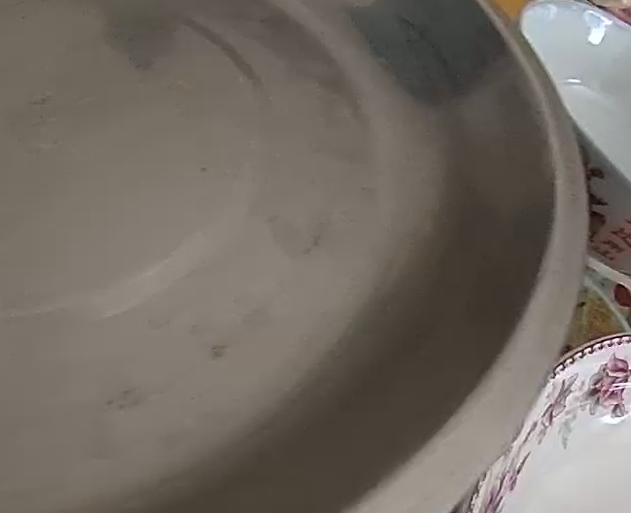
Given the spot at pixel x=475, y=13 and the spot at pixel x=350, y=454, the farther one from the lens is the spot at pixel x=475, y=13.
The distance from the camera to the spot at pixel x=141, y=359 is 4 inches.
The camera sees the spot at pixel x=545, y=1 at a depth of 7 inches.
Measured from the camera, the spot at pixel x=364, y=132 is 6 inches away.
